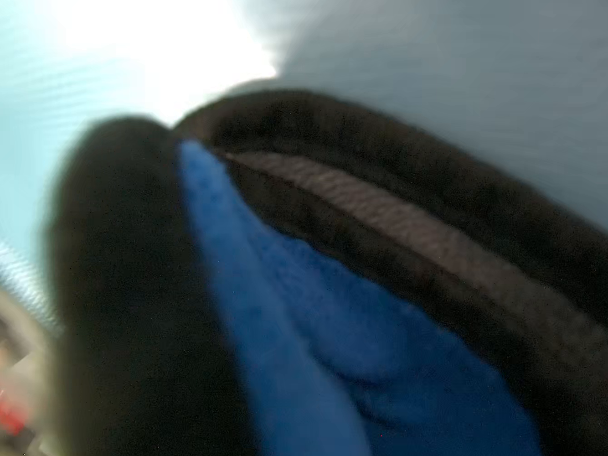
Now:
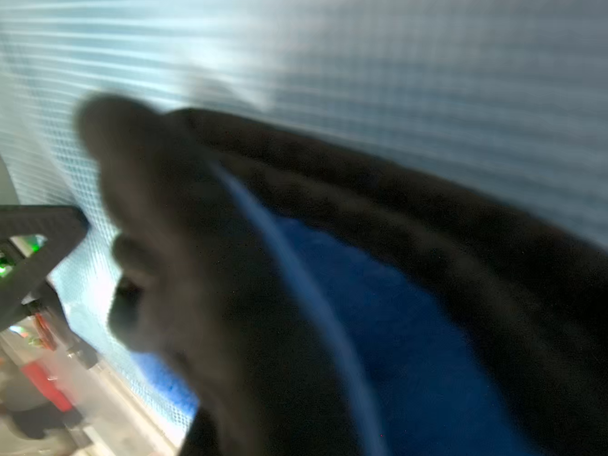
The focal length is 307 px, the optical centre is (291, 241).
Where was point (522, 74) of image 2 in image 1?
out of view
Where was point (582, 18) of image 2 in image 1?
out of view
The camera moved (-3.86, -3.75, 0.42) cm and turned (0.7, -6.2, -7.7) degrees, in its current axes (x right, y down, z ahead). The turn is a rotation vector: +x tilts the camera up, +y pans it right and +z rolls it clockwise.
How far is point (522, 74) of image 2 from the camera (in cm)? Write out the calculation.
Same point in image 1: out of view, so can't triangulate
Depth by eye ≈ 4.4 cm
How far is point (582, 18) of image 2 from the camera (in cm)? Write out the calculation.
Same point in image 1: out of view, so can't triangulate
Depth by eye ≈ 3.9 cm
